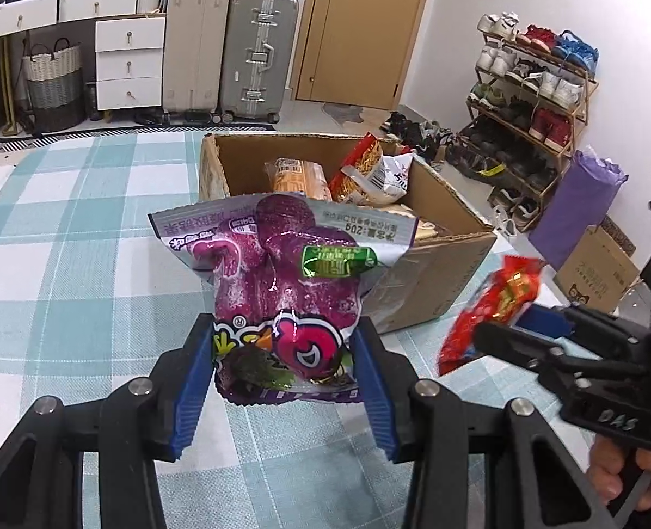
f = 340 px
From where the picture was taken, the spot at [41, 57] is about 892 millimeters away.
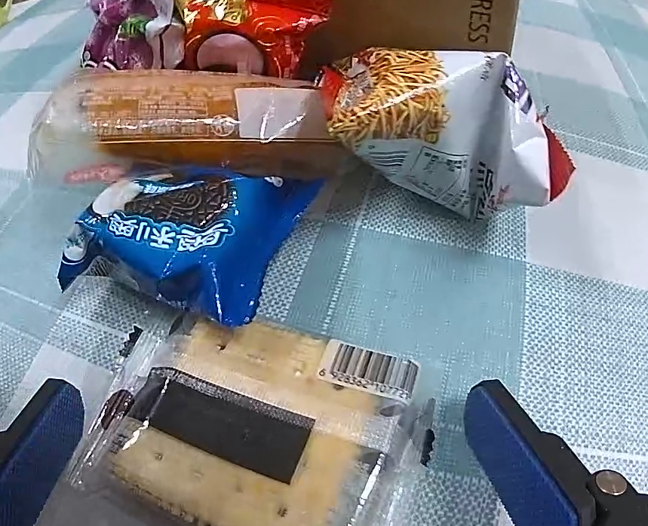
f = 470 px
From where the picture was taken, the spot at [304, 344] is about 120 millimeters away.
